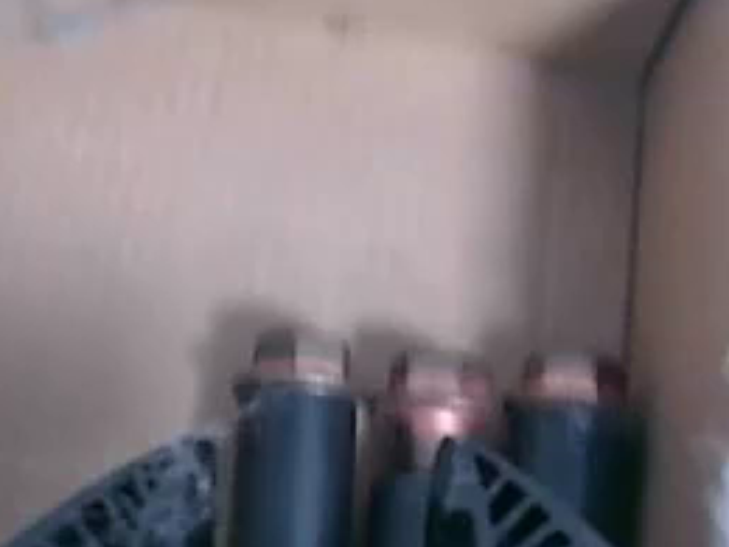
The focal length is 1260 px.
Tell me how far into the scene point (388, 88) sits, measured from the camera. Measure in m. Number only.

0.231

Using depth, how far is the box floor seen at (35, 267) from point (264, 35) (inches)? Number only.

2.4

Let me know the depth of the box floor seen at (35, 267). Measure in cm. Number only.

21.5

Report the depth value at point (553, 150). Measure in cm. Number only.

22.8

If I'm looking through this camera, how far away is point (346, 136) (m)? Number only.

0.227

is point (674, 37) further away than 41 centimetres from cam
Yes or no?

no

